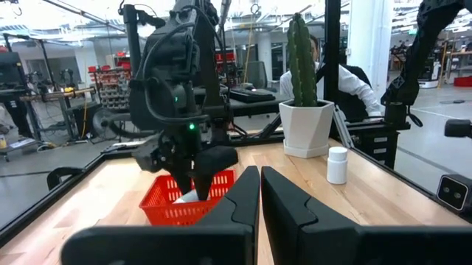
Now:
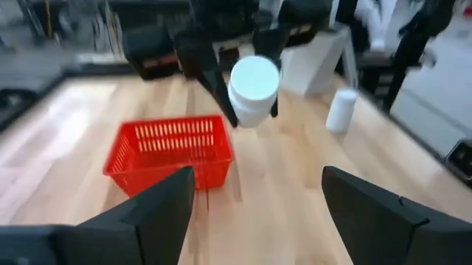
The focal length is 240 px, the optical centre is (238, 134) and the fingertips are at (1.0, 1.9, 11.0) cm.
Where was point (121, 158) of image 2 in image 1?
[155, 200]
